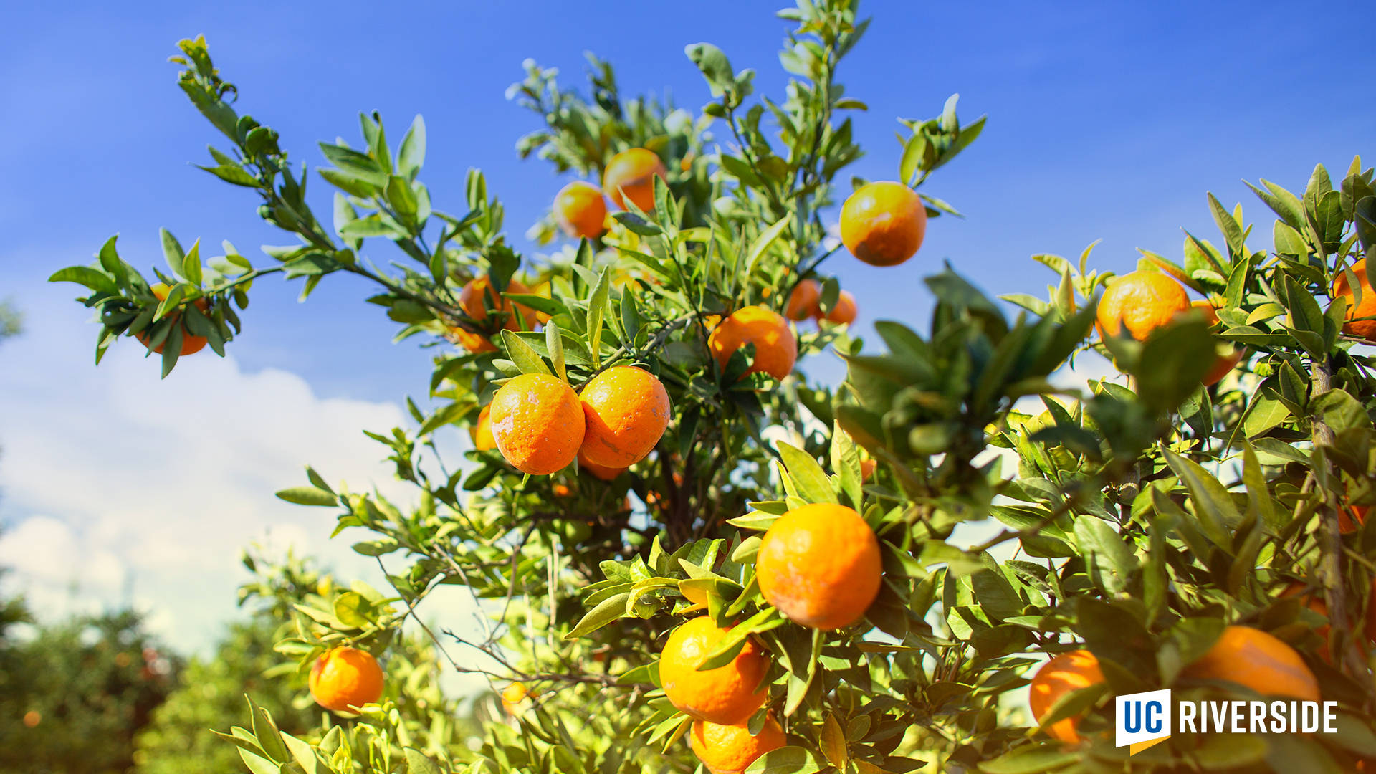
nearer item, the point at (1023, 355) vs the point at (615, 391)	the point at (1023, 355)
the orange with water droplets @ (820, 565) camera distance	16.4 inches
the point at (884, 520) depth value	17.7 inches
line length the orange with water droplets @ (820, 565) to the point at (615, 391)	8.5 inches
range the point at (884, 520) to the point at (1023, 355)	5.0 inches
